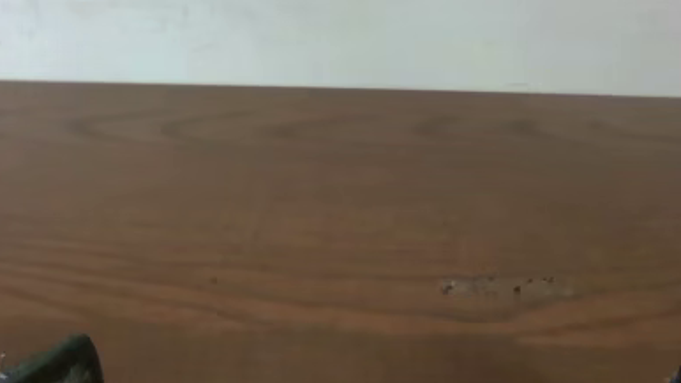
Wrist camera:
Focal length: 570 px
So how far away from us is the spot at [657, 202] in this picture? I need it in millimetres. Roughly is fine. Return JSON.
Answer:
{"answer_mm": 416}
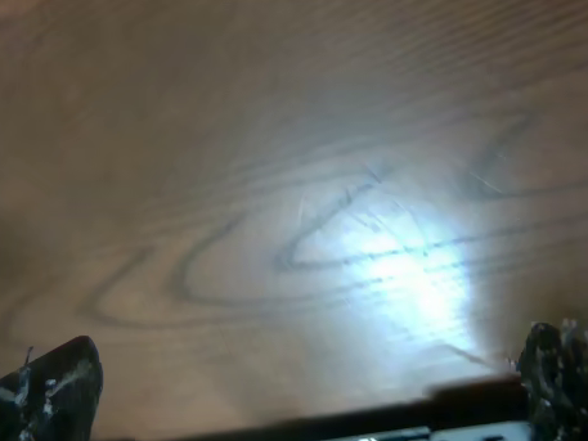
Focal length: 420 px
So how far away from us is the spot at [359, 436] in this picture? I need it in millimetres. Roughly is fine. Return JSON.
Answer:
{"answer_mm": 345}
